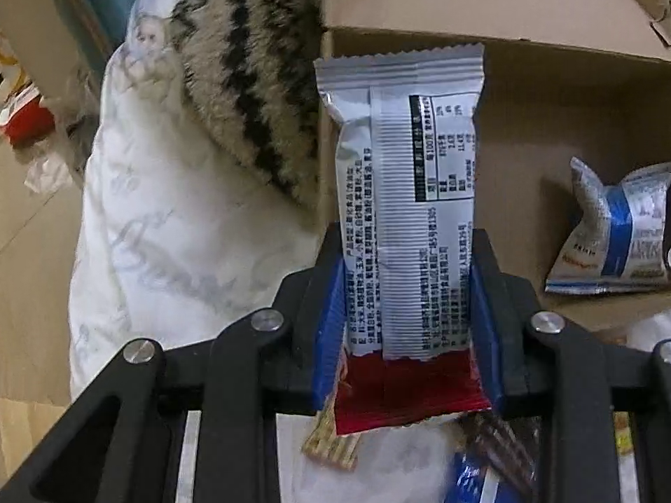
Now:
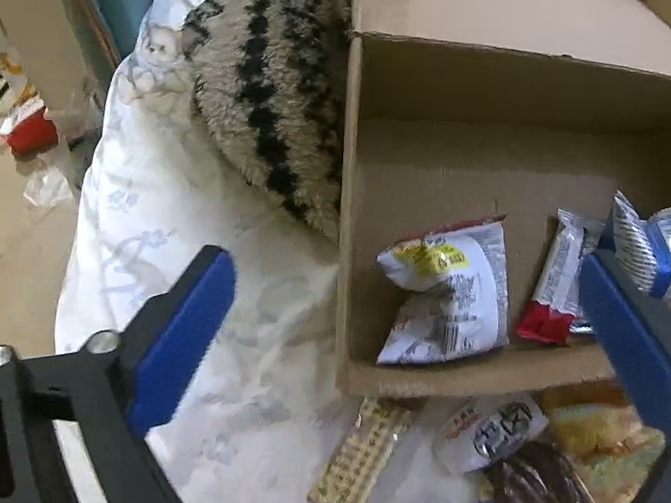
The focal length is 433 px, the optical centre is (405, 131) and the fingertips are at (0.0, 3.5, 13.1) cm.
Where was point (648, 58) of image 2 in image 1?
[611, 36]
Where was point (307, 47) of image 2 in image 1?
[286, 36]
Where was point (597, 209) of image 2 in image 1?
[563, 175]
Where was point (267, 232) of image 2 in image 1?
[257, 207]
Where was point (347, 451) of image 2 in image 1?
[336, 404]
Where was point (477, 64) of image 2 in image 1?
[442, 49]
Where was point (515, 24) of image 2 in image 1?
[482, 5]
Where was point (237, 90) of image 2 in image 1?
[224, 78]
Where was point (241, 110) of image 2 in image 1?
[229, 97]
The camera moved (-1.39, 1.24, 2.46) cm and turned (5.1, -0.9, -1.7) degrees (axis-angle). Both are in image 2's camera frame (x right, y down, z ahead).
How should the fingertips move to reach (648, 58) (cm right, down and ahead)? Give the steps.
Same point in image 1: (611, 36)
Lens distortion: too large to triangulate
Estimated depth: about 26.7 cm
Right of the camera: about 17.2 cm
Down from the camera: about -5.1 cm
From the fingertips = (right, down, depth) - fingertips = (17.2, -5.1, 26.7) - (0.0, 3.5, 13.1) = (17.2, -8.6, 13.6) cm
Between the fingers? no
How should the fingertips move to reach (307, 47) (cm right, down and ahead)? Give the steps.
Same point in image 1: (286, 36)
Lens distortion: too large to triangulate
Estimated depth: about 29.3 cm
Right of the camera: about -6.8 cm
Down from the camera: about -5.8 cm
From the fingertips = (right, down, depth) - fingertips = (-6.8, -5.8, 29.3) - (0.0, 3.5, 13.1) = (-6.8, -9.3, 16.2) cm
Between the fingers? no
